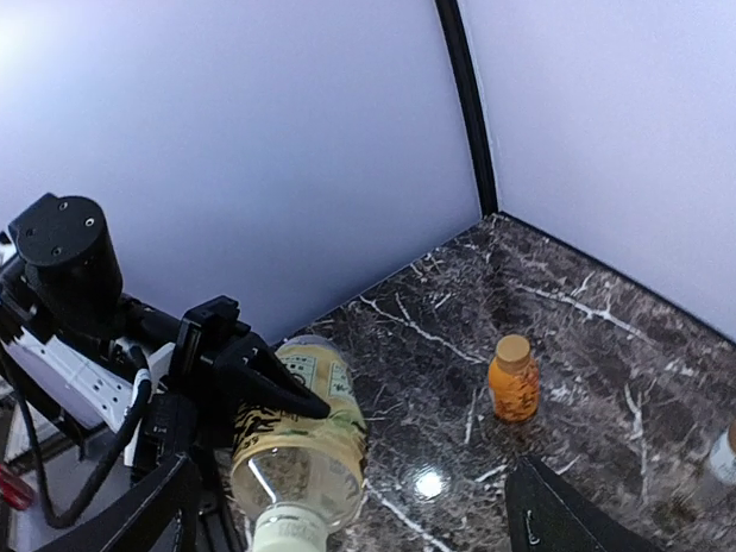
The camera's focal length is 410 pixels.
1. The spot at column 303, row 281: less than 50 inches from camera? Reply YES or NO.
YES
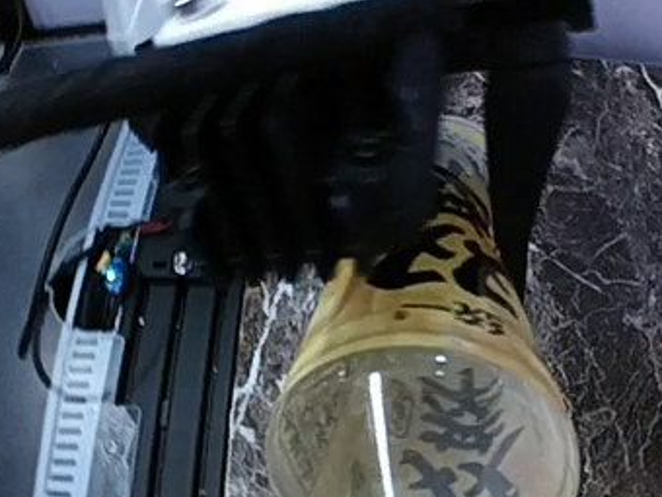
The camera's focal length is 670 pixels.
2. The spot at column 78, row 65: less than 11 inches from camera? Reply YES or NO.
NO
